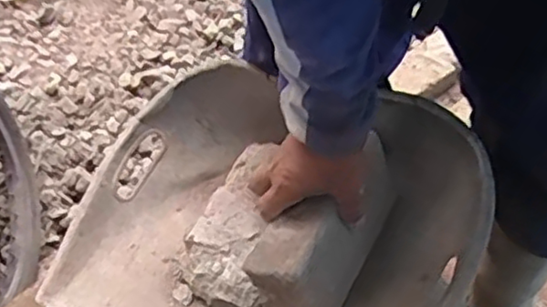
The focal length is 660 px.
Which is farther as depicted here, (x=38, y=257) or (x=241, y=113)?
(x=38, y=257)

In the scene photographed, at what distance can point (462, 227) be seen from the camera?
65.6 centimetres

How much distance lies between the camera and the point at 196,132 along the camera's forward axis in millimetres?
812

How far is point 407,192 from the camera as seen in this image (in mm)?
745

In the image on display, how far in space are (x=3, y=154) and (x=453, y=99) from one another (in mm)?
845

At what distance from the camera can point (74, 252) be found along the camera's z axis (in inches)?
27.68

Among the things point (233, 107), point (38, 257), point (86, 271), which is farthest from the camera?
point (38, 257)

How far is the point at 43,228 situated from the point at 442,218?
0.672 meters

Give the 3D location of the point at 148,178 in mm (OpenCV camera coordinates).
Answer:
(-148, 30, 778)

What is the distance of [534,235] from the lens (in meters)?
0.707

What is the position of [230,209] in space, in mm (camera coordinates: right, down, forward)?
(-46, 60, 705)

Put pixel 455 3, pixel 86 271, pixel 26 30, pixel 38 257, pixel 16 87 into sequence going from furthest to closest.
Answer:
pixel 26 30 > pixel 16 87 > pixel 38 257 > pixel 86 271 > pixel 455 3

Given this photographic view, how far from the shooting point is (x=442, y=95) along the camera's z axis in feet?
4.432

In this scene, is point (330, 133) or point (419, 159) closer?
point (330, 133)

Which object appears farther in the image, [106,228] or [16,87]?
[16,87]

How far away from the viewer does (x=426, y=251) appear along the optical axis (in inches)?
26.65

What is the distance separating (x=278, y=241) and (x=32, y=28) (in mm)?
903

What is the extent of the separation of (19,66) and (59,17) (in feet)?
0.557

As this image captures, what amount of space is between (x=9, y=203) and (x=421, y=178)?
69.5 centimetres

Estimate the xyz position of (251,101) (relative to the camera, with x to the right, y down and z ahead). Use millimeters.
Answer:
(-26, -59, 772)

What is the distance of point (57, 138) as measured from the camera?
1.135m

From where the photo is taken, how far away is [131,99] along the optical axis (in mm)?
1202

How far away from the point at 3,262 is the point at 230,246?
554 mm
